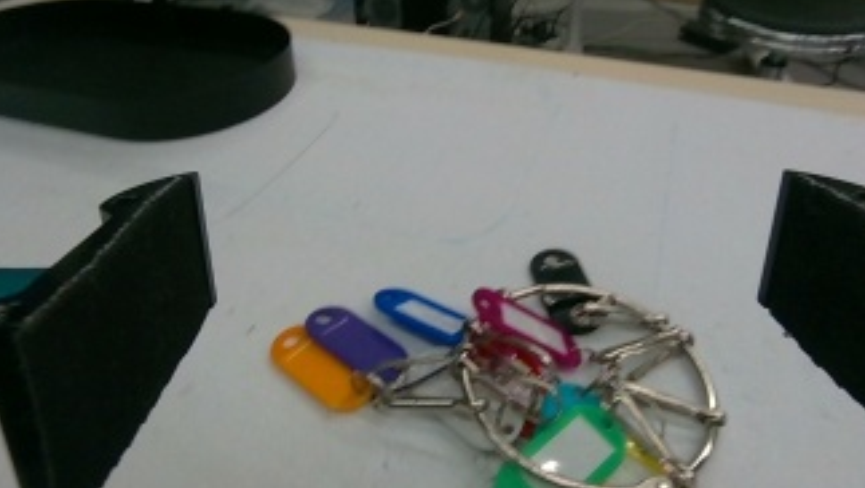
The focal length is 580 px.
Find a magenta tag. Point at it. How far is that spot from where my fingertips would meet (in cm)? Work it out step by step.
Where the fingertips would meet: pixel (468, 205), depth ≈ 11.2 cm
Magenta tag: pixel (504, 312), depth ≈ 21.4 cm
Ahead = object depth − fingertip depth = 21.4 − 11.2 = 10.2 cm
Right of the fingertips ≈ 2.1 cm
Down from the fingertips ≈ 4.5 cm
Straight-line distance = √(ahead² + right² + down²) = √(10.2² + 2.1² + 4.5²) = 11.3 cm
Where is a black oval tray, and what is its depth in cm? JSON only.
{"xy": [124, 71], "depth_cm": 45.0}
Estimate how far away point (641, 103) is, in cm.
38.0
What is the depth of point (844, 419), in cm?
19.4
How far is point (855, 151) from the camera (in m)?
0.33
